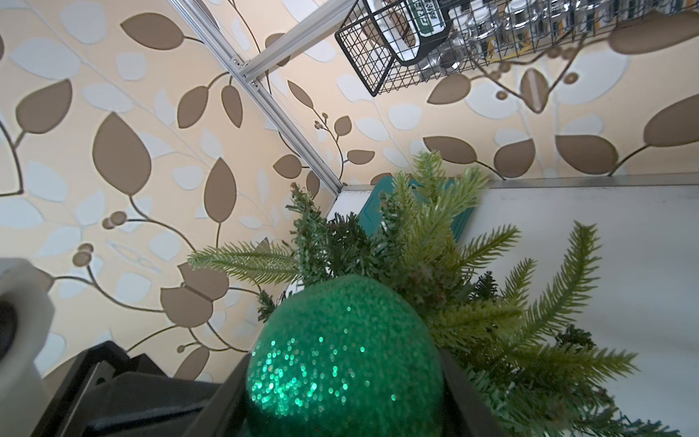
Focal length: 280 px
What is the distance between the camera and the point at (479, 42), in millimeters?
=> That's 274mm.
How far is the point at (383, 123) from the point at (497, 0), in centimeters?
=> Roughly 39.1cm.
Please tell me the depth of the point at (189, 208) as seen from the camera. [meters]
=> Depth: 0.640m.
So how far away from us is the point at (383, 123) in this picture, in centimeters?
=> Its depth is about 62.7cm.
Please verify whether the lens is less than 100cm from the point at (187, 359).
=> Yes.
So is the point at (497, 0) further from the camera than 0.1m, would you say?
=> Yes.
